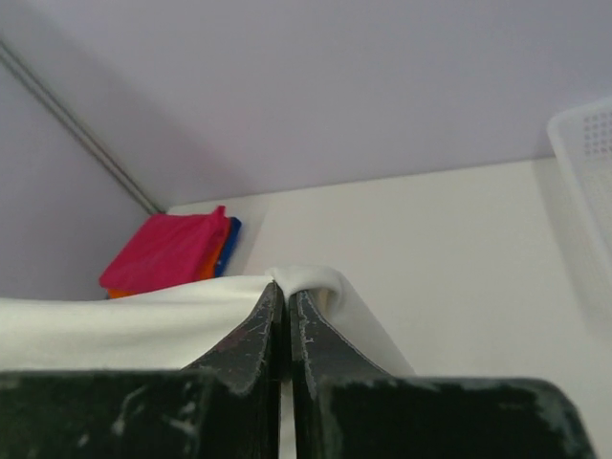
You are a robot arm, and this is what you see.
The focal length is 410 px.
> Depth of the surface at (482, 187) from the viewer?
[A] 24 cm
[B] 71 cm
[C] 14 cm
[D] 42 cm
[B] 71 cm
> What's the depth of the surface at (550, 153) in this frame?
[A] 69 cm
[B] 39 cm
[A] 69 cm
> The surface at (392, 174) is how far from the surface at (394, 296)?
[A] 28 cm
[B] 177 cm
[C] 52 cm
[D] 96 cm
[A] 28 cm
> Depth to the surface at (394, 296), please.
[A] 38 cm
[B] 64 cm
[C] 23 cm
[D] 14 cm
[B] 64 cm
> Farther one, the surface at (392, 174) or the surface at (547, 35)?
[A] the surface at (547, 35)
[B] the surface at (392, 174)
[B] the surface at (392, 174)
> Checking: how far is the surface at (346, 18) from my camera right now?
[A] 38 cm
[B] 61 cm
[B] 61 cm
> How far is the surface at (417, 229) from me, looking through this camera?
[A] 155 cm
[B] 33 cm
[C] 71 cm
[C] 71 cm
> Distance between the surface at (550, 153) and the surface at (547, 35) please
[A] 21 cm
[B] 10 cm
[A] 21 cm
